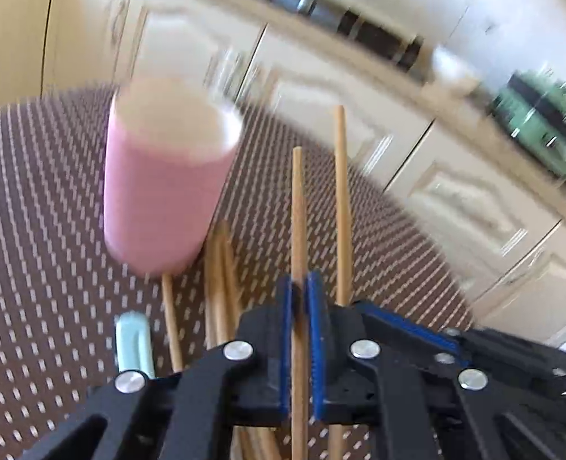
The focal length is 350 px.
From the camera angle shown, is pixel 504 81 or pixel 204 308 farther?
pixel 504 81

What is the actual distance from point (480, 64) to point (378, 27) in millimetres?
448

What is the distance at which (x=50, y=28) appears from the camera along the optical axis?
32.61 inches

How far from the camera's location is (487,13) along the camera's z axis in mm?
833

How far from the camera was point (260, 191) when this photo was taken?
334mm

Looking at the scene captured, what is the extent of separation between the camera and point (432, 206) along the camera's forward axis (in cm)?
72.9

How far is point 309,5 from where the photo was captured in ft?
2.184

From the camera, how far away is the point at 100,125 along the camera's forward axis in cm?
30.1

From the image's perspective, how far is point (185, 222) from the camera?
0.204 metres

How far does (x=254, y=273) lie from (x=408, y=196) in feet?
1.876

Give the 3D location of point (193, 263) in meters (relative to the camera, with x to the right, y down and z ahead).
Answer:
(-0.064, 0.025, 0.244)

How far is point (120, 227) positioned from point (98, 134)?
14.4 cm

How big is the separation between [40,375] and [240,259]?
0.169 m

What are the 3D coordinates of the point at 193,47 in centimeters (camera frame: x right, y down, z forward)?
(-21.4, -42.2, 71.5)

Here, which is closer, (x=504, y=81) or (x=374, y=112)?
(x=374, y=112)

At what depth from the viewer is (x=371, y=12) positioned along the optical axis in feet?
2.223

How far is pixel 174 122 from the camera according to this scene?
211 mm

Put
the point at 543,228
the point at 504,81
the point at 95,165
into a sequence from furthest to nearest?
the point at 504,81
the point at 543,228
the point at 95,165

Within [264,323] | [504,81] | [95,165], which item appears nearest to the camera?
[264,323]

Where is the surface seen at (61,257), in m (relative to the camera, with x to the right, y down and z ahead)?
(-0.149, 0.022, 0.201)

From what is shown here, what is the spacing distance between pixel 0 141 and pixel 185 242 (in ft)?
0.681

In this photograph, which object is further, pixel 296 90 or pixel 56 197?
pixel 296 90
